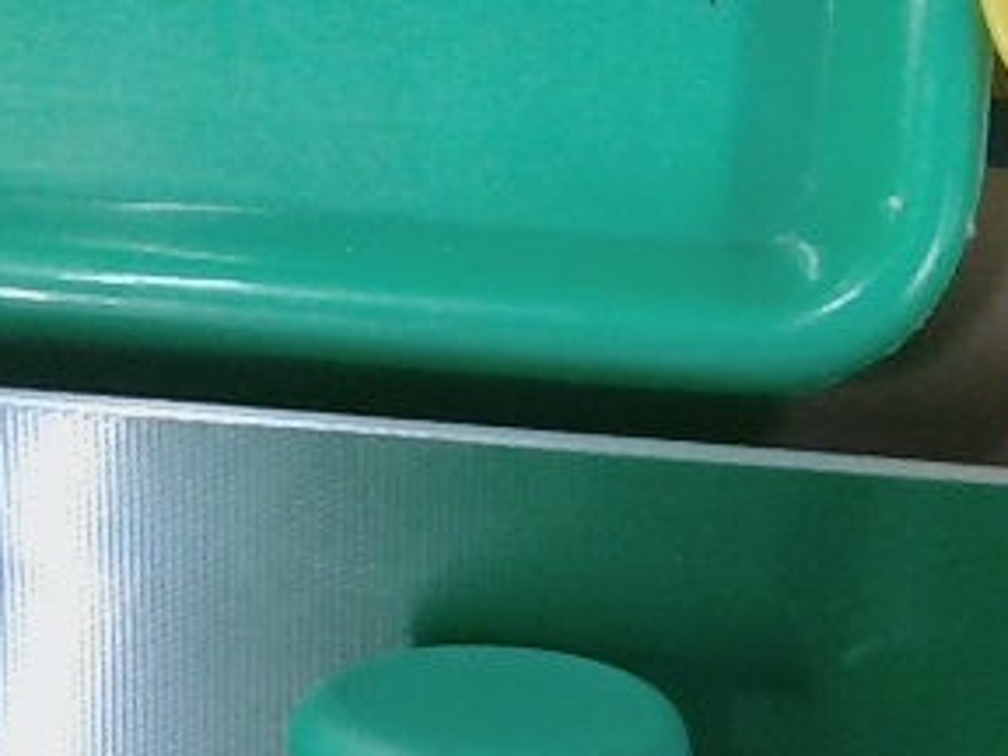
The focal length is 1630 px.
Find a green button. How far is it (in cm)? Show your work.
Location: (481, 750)
Edge pixels: (292, 752), (687, 752)
Span in the image = 687 - 292 = 395 px
Actual span ~ 3.8 cm
Depth = focal length * actual span / span in the image = 1630 * 3.8 / 395 = 15.7 cm
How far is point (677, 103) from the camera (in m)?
0.24
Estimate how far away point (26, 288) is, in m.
0.22
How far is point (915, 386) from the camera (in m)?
0.24
